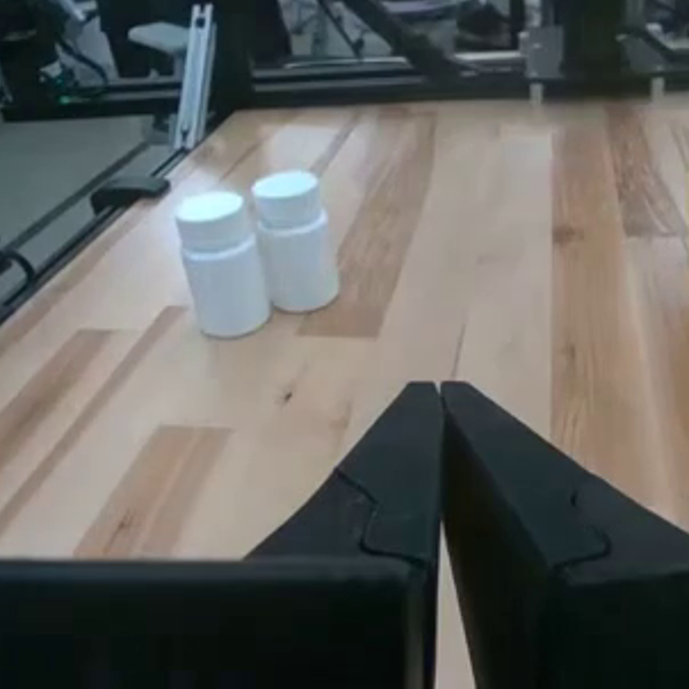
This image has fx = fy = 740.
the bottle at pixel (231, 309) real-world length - 3 inches.
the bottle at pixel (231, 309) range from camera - 15 inches.
